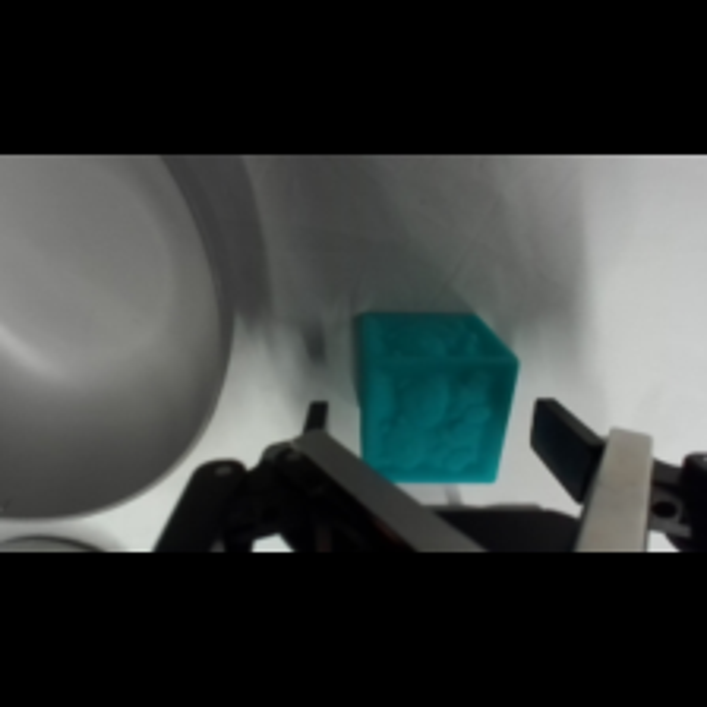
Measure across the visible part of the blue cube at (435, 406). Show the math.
Actual size ≈ 7.0 cm
Edges: (435, 314), (435, 481)
Size in pixels = 481 - 314 = 167 px
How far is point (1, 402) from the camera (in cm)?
16.9
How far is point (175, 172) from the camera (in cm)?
14.4
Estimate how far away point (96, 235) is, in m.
0.159
